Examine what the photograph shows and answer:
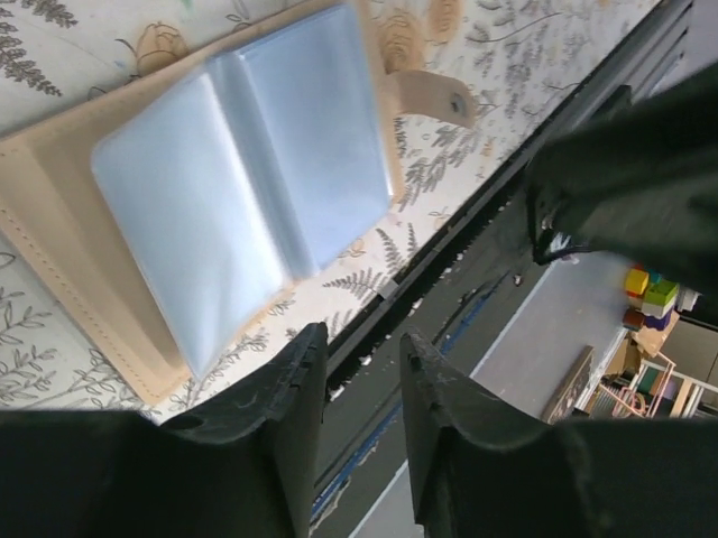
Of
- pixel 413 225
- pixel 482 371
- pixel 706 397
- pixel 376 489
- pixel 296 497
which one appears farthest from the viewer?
pixel 706 397

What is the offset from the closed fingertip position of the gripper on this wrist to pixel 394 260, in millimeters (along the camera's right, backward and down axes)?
(19, -126, -25)

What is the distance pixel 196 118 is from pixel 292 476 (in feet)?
0.38

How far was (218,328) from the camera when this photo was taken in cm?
18.0

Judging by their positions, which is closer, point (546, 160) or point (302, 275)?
point (546, 160)

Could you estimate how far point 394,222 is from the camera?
0.867ft

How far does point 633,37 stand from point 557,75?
0.17 metres

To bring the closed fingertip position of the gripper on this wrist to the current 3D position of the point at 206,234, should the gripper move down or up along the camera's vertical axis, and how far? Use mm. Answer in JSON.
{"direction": "up", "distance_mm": 32}

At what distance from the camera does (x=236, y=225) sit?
17.7 centimetres

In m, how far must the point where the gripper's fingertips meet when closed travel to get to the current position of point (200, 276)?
0.06

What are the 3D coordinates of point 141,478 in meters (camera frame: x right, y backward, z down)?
(-0.016, -0.036, 0.016)

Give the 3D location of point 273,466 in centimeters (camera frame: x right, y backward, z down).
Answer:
(-1.2, -6.4, 2.7)

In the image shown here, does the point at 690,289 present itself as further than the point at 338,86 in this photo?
No

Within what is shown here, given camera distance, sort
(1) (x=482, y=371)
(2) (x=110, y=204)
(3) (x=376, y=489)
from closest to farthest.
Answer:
(2) (x=110, y=204) → (3) (x=376, y=489) → (1) (x=482, y=371)

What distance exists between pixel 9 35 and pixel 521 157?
32.0 cm

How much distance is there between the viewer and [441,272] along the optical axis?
31.9 centimetres

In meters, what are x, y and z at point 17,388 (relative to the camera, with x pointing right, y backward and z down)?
(-0.105, -0.148, 0.037)

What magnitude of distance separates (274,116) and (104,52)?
5.6 centimetres

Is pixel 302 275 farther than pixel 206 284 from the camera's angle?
Yes

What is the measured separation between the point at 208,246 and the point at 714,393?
4.46 m

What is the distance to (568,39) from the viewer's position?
0.35 m

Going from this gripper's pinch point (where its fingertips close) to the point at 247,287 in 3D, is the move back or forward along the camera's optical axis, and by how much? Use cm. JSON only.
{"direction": "forward", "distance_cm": 3.9}

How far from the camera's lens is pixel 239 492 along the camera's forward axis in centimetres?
5.3

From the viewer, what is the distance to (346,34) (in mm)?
194

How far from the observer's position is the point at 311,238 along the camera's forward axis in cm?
20.7

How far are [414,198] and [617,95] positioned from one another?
0.998 feet

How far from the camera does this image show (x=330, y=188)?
0.21 metres
